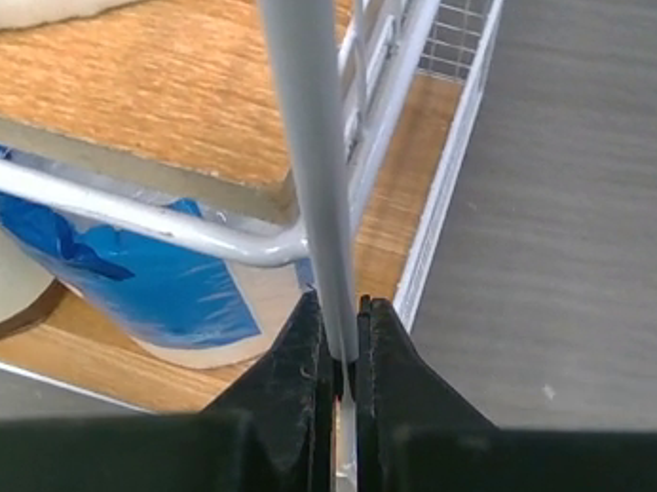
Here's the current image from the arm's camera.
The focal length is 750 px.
[request] Which one is closer up, pixel <612, 217> or pixel <31, 14>?
[reply] pixel <31, 14>
[request] How far back from the lens is pixel <523, 380>? Measure in m. Number only.
[reply] 0.317
[request] Looking at this photo, what's the depth of pixel <80, 40>? Measure in m. Number only.
[reply] 0.133
[request] Now find how far pixel <80, 40> is from pixel <80, 367>. Measure in m. Number only.
[reply] 0.216
[request] Next, the distance between pixel <523, 380> and pixel <454, 249>. Measure in m. Number only.
[reply] 0.066
[request] Can you estimate how far pixel <509, 261> is from pixel <31, 14>? Measure in m. Number only.
[reply] 0.251
